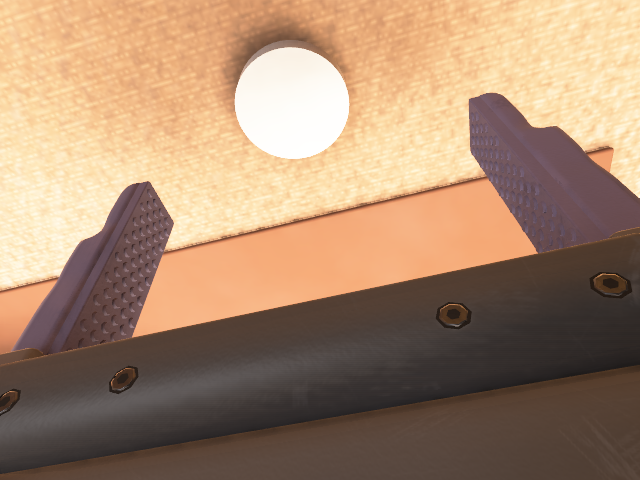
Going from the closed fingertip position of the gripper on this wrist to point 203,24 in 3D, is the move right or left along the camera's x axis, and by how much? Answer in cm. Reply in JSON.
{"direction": "left", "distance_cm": 3.8}

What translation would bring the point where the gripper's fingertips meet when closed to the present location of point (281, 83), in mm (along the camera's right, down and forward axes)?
(-10, -32, 9)

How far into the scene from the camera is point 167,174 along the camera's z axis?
0.633ft

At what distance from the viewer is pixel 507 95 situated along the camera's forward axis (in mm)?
176

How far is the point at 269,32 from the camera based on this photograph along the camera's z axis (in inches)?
6.21

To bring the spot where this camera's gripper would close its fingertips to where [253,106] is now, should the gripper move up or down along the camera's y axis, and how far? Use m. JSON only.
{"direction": "up", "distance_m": 0.025}

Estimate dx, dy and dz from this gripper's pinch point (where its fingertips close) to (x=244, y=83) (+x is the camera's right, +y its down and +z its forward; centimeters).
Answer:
(-2.4, -3.2, 0.9)

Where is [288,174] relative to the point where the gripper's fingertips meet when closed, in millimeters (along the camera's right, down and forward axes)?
(-10, -4, 45)

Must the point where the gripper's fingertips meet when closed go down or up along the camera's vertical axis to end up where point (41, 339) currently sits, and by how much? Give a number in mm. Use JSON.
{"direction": "down", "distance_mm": 49}

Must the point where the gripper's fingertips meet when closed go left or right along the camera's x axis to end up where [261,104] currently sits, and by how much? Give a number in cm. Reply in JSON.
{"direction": "left", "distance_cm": 1.9}

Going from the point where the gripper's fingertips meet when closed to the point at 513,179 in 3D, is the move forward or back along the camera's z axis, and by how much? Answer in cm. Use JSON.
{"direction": "back", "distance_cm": 3.8}

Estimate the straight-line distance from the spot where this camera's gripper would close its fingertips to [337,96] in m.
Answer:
0.03

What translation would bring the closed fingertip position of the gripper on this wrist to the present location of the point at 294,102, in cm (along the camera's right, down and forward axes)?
(-0.6, -2.7, 1.4)

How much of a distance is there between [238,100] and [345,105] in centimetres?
4.1

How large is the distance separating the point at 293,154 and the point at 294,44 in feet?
0.14

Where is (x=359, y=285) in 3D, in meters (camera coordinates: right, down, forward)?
(0.022, 0.025, 0.238)

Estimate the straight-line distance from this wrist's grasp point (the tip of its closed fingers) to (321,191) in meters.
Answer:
0.05

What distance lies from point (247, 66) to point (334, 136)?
1.68 inches

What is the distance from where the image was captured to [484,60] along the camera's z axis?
16.7cm

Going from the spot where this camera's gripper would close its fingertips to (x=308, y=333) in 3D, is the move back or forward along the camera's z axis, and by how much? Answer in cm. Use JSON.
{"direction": "back", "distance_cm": 8.7}
